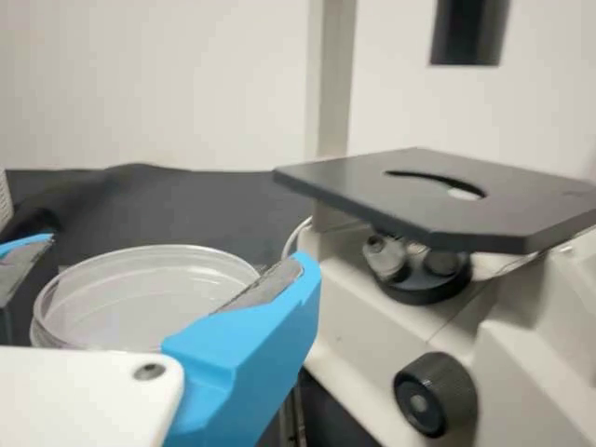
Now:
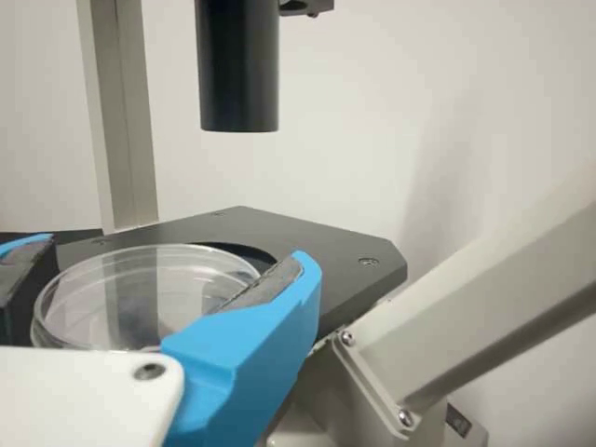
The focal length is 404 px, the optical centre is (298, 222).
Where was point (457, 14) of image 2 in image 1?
out of view
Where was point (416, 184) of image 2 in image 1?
out of view
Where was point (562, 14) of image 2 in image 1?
out of view
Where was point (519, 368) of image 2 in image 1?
out of view
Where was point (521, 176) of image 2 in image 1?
out of view
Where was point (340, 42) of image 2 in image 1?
out of view
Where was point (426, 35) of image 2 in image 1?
out of view
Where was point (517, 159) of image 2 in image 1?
out of view
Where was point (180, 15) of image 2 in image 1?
out of view
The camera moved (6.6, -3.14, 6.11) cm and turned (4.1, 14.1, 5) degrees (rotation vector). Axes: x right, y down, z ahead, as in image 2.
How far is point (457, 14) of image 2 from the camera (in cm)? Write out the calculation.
Match in image 1: out of view, so can't triangulate
Estimated depth ≈ 34.9 cm
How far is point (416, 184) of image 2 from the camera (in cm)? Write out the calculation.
Match in image 1: out of view, so can't triangulate
Estimated depth ≈ 39.5 cm
